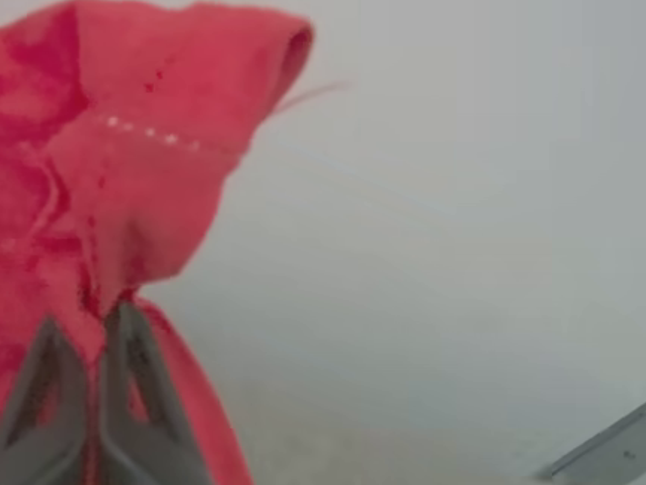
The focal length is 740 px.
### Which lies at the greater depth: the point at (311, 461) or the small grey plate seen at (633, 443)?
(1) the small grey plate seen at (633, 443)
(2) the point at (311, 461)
1

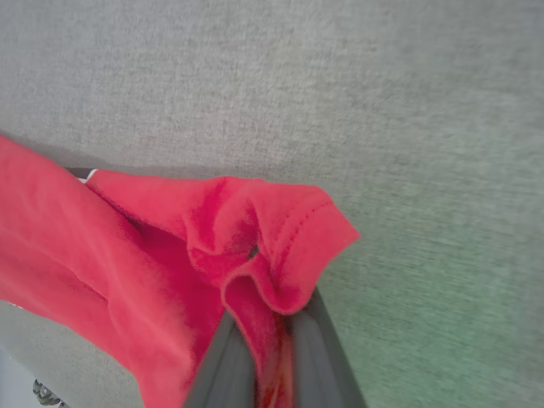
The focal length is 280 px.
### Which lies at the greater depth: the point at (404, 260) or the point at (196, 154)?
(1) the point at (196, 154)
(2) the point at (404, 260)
1

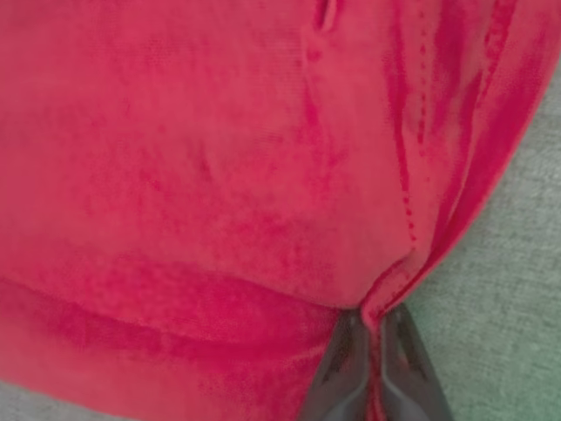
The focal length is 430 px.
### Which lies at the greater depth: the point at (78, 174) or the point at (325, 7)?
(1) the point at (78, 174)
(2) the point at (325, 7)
1

